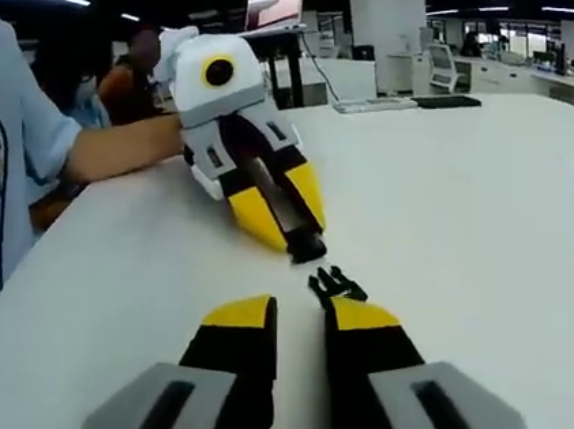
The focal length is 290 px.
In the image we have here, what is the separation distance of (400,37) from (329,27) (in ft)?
5.709

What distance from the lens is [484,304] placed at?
117mm

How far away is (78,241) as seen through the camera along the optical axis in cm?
21.4

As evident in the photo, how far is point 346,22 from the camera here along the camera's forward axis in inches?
170.97

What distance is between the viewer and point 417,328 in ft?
0.384

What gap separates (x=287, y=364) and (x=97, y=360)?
0.101 meters

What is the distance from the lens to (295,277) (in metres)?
0.162

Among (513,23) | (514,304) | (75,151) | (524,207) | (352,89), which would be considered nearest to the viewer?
(514,304)

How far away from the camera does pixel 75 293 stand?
0.157 metres

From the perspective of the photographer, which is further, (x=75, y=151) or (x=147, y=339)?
(x=75, y=151)

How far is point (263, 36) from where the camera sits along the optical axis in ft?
1.930

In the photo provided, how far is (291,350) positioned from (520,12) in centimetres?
589.2

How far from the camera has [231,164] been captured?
0.204 metres

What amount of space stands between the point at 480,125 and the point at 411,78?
3.910m

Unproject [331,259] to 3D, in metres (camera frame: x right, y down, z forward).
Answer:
(0.027, 0.027, 0.170)

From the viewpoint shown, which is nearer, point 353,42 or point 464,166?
point 464,166

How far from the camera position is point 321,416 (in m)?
0.091

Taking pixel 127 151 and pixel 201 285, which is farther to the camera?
pixel 127 151

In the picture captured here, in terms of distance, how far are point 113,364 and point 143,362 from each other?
0.061ft

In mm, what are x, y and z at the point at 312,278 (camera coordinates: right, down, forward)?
(14, 36, 158)

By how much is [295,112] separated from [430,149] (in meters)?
0.303

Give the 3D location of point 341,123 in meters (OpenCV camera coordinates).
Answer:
(0.085, -0.142, 0.425)

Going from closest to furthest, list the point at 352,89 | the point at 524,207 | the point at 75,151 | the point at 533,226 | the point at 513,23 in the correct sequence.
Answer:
the point at 533,226 < the point at 524,207 < the point at 75,151 < the point at 352,89 < the point at 513,23
